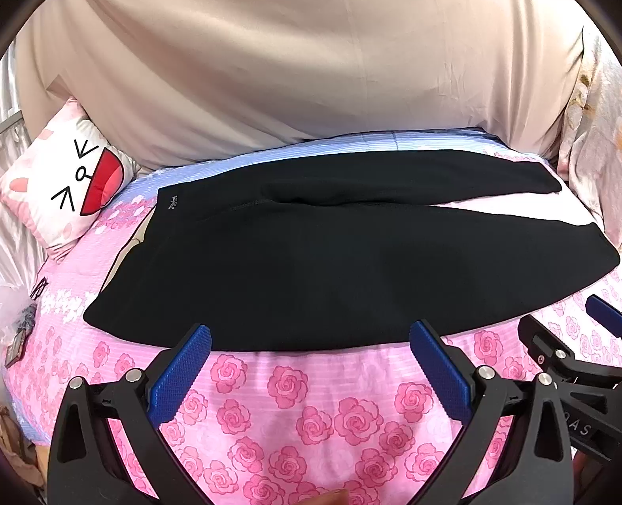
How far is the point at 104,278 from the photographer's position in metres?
0.298

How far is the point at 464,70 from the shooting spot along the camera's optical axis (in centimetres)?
30.9

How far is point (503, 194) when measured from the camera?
1.090 ft

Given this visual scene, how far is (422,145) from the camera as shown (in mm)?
464

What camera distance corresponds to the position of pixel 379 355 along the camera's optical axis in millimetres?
192

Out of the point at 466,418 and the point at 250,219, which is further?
the point at 250,219

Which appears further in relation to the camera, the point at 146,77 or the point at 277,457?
the point at 146,77

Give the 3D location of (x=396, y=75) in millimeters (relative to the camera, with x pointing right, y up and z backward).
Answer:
(155, 319, -335)

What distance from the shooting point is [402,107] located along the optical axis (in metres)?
0.402

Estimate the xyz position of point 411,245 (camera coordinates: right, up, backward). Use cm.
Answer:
(11.6, 0.8, -26.7)

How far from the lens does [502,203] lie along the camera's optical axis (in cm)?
31.7

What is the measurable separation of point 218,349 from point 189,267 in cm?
12.1

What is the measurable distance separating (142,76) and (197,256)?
0.425 metres

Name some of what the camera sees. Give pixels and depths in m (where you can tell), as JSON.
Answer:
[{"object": "beige sheet", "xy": [290, 74], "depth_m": 0.336}, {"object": "cartoon-face pillow", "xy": [65, 188]}, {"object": "pink rose-print bedspread", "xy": [310, 409], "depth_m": 0.166}]

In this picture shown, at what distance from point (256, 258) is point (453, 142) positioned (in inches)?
20.48

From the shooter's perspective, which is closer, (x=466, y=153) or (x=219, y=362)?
(x=219, y=362)

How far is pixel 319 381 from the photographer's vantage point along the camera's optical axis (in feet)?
0.599

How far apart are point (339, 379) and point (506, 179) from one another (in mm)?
468
